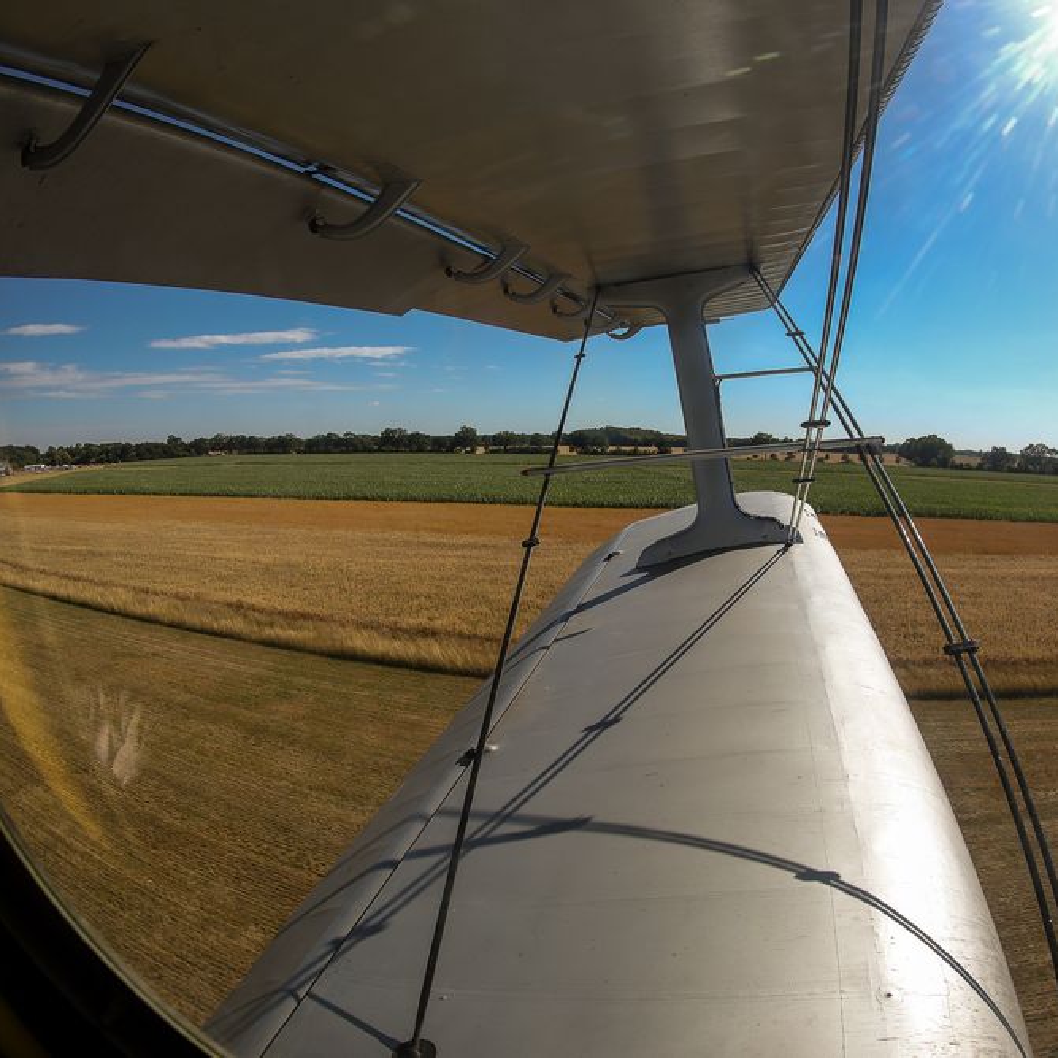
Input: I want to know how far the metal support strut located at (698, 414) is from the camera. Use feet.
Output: 15.5 feet.
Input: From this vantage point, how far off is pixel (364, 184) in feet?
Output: 7.2 feet.
